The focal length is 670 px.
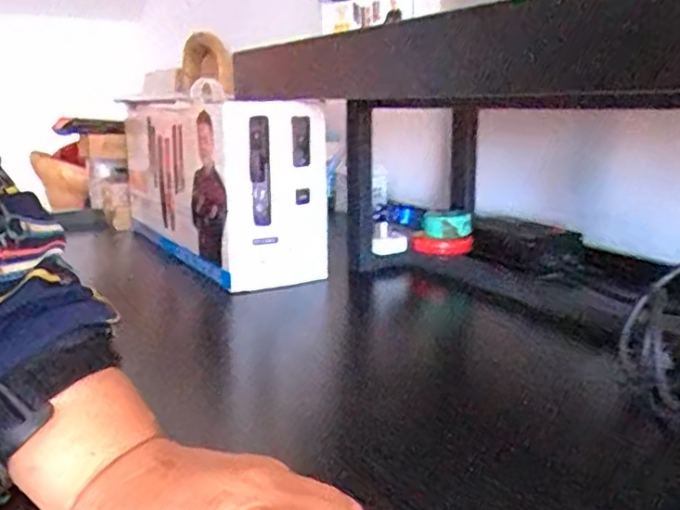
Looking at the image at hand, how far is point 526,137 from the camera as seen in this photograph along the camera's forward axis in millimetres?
980

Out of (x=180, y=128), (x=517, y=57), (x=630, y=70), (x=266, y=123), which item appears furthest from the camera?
(x=180, y=128)

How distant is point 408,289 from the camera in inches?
36.45

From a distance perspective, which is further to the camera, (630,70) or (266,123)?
(266,123)

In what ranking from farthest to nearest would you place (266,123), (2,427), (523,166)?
(523,166) → (266,123) → (2,427)

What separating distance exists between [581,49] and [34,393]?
45.9 cm

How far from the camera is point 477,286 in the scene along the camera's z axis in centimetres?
85.9

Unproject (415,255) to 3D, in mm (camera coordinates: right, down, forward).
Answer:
(103, 1, 924)

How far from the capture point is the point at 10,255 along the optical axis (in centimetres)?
31.9

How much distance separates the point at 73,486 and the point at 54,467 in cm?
1.2

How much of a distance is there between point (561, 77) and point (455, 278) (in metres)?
0.347

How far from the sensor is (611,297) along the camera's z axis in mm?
747

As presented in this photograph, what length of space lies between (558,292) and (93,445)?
0.611 metres

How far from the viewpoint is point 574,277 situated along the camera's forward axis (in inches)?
31.96

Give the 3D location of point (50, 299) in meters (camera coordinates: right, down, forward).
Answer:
(-0.137, 0.021, 0.319)

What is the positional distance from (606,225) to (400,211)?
287mm

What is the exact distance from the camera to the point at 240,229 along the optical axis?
81.6 cm

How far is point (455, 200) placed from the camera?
1044 mm

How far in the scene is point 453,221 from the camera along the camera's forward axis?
0.922 metres

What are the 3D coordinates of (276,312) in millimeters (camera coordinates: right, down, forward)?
(-84, 77, 896)

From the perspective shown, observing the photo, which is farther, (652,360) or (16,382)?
(652,360)

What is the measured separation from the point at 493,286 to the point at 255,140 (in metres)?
0.346

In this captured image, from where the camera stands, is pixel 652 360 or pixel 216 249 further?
pixel 216 249
